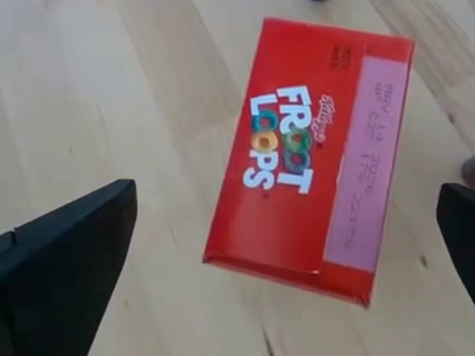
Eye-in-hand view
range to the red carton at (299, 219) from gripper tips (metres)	0.008
